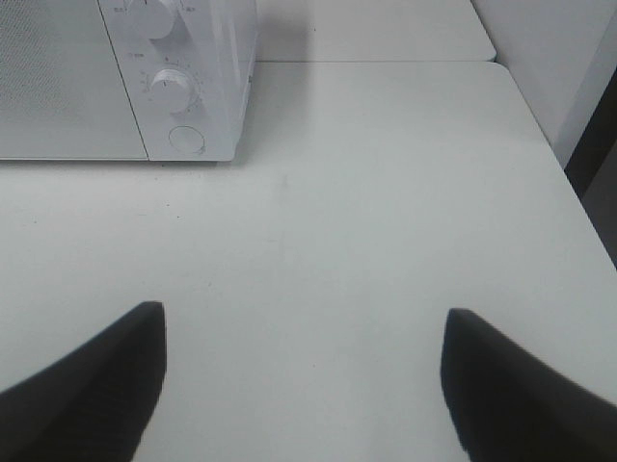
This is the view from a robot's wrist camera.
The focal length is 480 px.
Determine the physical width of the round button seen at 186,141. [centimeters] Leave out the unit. 3.5
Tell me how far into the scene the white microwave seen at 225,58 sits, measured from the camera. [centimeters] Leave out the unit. 45.6
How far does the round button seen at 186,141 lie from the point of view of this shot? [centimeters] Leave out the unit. 49.6
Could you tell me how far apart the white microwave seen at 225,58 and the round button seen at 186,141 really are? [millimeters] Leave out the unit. 95
